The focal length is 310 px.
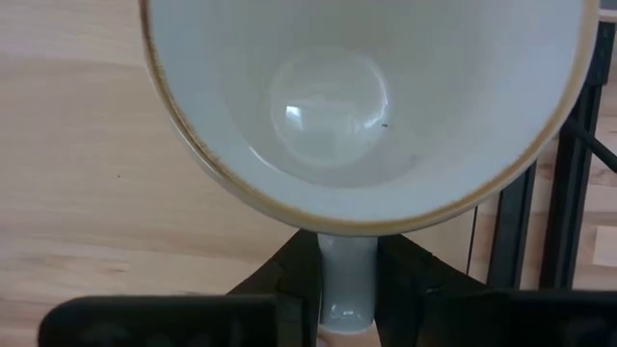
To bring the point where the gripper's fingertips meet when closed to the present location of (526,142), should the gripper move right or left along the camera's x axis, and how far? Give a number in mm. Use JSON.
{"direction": "right", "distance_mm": 41}

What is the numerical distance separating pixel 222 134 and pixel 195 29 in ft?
0.095

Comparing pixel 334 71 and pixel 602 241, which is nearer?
pixel 334 71

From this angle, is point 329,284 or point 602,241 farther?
point 602,241

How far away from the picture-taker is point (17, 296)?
1.105 feet

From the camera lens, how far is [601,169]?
0.332 m

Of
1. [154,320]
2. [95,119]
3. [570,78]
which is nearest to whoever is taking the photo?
[154,320]

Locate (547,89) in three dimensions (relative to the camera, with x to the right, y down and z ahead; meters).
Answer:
(0.057, -0.020, 0.074)

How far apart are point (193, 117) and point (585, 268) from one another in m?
0.433

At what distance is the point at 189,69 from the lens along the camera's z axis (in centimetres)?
8.0

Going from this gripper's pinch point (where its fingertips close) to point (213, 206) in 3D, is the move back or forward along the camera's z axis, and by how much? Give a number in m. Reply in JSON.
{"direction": "forward", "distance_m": 0.227}

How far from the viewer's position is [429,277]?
0.210ft

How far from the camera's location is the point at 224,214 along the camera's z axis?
13.26 inches

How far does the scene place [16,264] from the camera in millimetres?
335

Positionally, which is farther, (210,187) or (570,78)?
(210,187)

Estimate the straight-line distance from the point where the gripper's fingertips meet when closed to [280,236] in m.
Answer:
0.239

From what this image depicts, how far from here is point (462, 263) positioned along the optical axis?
345 mm

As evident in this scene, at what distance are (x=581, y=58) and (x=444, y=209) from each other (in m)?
0.045

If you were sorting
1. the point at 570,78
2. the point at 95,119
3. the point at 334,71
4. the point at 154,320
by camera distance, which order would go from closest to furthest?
the point at 154,320 → the point at 570,78 → the point at 334,71 → the point at 95,119

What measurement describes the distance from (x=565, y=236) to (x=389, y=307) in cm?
36.0

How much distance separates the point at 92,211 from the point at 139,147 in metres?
0.086

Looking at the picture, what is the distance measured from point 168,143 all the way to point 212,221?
0.312 feet

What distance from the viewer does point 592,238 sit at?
33.6cm

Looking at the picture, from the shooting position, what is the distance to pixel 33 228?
0.333 metres

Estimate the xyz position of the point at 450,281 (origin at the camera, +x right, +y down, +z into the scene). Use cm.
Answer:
(2.9, 2.2, 6.3)

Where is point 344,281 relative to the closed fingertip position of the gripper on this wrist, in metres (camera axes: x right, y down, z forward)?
(-0.001, 0.010, -0.024)

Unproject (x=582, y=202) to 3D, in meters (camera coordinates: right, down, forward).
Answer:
(0.289, 0.030, 0.327)
